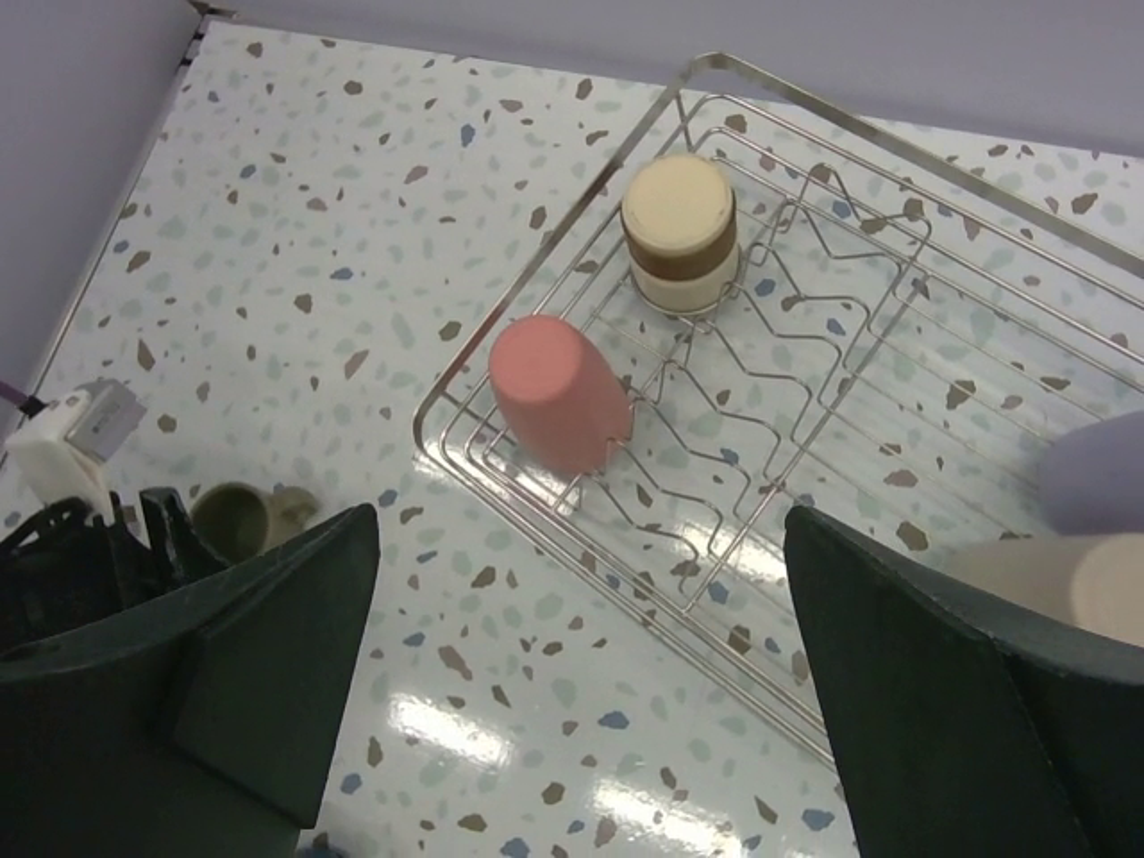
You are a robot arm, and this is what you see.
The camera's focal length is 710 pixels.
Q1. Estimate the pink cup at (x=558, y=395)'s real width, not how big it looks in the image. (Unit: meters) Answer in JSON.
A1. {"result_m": 0.067}

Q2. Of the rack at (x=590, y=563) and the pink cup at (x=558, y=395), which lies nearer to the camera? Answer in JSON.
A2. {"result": "pink cup"}

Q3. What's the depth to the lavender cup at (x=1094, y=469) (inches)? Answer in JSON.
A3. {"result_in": 14.4}

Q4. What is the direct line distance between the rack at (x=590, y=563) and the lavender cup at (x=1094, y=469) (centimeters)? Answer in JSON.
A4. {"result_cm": 29.8}

